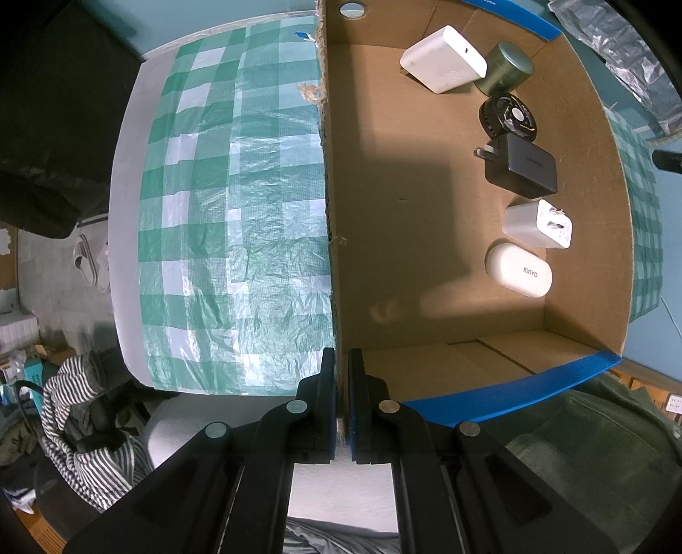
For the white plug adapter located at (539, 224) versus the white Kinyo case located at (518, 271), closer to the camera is the white plug adapter.
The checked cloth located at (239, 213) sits 7.5 inches from the camera.
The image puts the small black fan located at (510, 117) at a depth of 6.3 inches.
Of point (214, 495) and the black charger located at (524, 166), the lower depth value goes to point (214, 495).
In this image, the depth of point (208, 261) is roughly 7.6 inches.
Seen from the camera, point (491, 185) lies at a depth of 7.6 inches.
